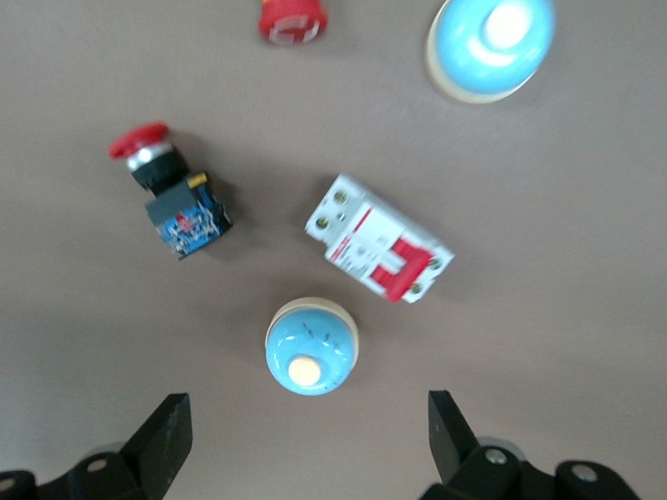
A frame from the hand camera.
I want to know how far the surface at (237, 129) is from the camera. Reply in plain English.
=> It's 25.4 cm away.
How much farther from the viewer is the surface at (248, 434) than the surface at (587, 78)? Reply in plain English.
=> By about 7.9 cm.
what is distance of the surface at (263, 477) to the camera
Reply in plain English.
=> Its depth is about 32.3 cm.
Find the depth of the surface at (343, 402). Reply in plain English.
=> 30.0 cm from the camera.
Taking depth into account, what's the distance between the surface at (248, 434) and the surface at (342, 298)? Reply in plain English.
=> Somewhere around 13.7 cm.
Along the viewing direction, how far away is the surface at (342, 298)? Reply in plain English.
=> Roughly 27.9 cm.
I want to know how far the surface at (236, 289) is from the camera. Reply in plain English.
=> It's about 28.2 cm away.
